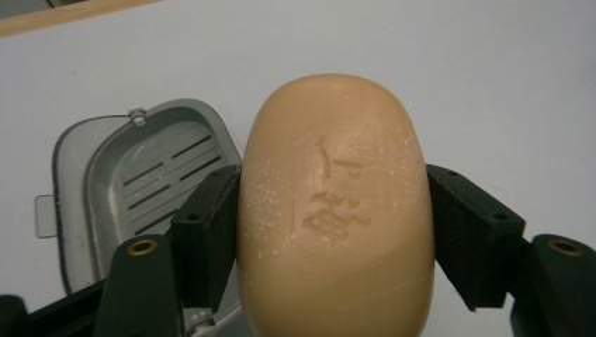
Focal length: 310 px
> Checking: how far is the soap bar near (336,211) from my camera right now? Report lengths in m.
0.072 meters
> Looking at this photo, what's the depth of the point at (398,292)? Report lengths in m.
0.070 meters
> Say how far the point at (28,96) is from the soap bar near (336,211). Report lengths in m.
0.292 meters
> Estimate the camera's range to the grey plastic soap dish near (132,183). Report lengths in m.
0.171 meters
> What's the as-the-crow-flies distance from the grey plastic soap dish near (132,183) to the point at (295,134)? Report lengths in m.
0.130 meters
> How far from the camera would you say the point at (295,134) is? Report lengths in m.
0.081 meters
> does the point at (315,115) sit further than 0.03 meters away from the lens
True or false?
true
